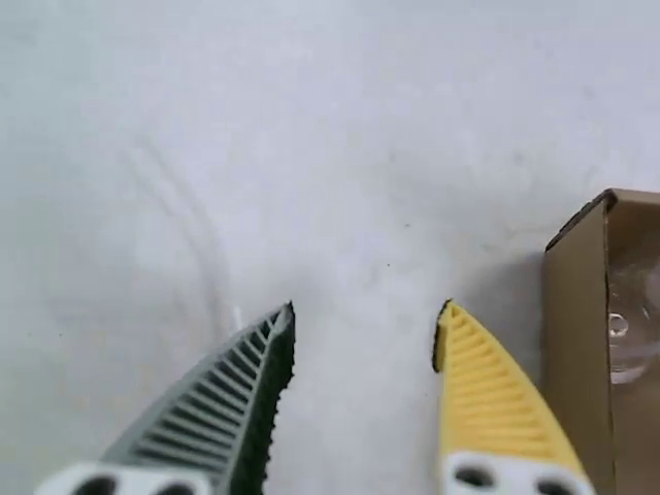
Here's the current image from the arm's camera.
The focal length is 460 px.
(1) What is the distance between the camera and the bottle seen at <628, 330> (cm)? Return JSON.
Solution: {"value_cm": 17.8}
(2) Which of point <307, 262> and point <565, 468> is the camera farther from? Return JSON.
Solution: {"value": "point <307, 262>"}
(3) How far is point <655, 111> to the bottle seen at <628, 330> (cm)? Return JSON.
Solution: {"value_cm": 11.9}
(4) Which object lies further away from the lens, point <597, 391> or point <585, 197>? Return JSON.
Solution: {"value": "point <585, 197>"}
